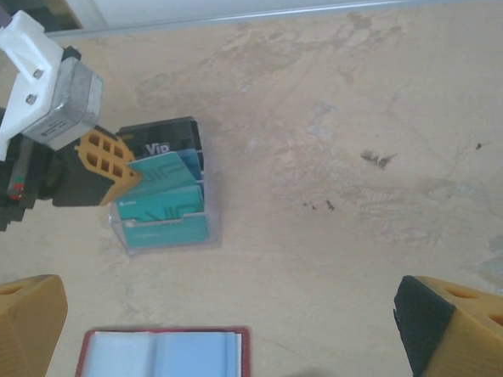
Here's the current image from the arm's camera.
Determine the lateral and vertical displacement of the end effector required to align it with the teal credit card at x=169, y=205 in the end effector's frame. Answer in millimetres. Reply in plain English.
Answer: Move 63 mm left and 110 mm down.
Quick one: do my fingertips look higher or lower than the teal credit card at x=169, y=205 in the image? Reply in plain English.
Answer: In the image, the fingertips appear lower than the teal credit card at x=169, y=205.
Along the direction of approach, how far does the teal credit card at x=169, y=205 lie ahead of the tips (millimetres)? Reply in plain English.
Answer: I'd say 217 mm.
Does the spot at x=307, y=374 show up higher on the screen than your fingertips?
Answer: No.
